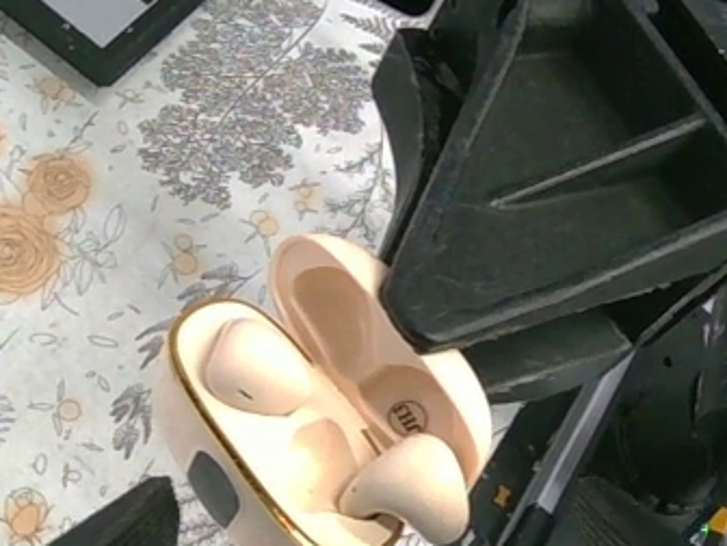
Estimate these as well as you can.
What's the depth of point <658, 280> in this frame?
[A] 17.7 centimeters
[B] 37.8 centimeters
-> [A]
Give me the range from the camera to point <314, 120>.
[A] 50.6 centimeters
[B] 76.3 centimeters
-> [A]
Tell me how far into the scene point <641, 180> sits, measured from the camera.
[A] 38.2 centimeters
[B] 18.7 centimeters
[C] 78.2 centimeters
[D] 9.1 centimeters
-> [B]
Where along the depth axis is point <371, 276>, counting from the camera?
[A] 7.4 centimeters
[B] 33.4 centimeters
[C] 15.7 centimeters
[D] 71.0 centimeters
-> [C]
